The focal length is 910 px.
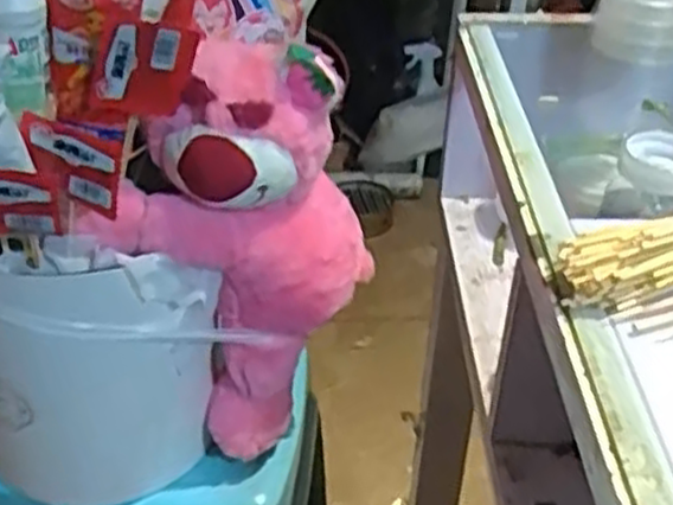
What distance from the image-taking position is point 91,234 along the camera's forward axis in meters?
0.62

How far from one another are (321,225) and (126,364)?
0.18 m

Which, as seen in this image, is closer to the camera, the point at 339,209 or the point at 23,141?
the point at 23,141

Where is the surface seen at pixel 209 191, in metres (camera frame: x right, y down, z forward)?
(-0.089, -0.042, 0.627)

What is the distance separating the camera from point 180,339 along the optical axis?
2.231ft

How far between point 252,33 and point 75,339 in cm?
25.6

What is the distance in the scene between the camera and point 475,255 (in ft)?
2.52

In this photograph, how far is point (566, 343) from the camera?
0.44 meters

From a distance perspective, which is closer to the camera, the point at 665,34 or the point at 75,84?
the point at 75,84

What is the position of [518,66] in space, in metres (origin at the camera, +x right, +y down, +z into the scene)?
(0.149, -0.152, 0.751)

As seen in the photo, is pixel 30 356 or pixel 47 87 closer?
pixel 47 87

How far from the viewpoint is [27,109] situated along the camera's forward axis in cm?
59.2

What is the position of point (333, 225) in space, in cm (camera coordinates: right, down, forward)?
(-0.2, -2.0, 68.3)

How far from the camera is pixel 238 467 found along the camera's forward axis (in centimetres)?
77.6

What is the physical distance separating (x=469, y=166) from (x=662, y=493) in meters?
0.51

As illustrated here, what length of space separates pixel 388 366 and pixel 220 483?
79.1 centimetres

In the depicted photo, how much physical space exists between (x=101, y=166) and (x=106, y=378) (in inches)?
7.40

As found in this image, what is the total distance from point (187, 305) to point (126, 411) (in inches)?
4.92

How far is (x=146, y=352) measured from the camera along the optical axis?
2.208 ft

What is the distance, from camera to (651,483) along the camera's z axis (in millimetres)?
366

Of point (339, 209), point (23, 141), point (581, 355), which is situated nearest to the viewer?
point (581, 355)

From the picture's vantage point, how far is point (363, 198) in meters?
1.88

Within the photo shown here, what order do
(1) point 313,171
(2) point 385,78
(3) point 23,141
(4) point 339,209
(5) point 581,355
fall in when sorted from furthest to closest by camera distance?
1. (2) point 385,78
2. (4) point 339,209
3. (1) point 313,171
4. (3) point 23,141
5. (5) point 581,355
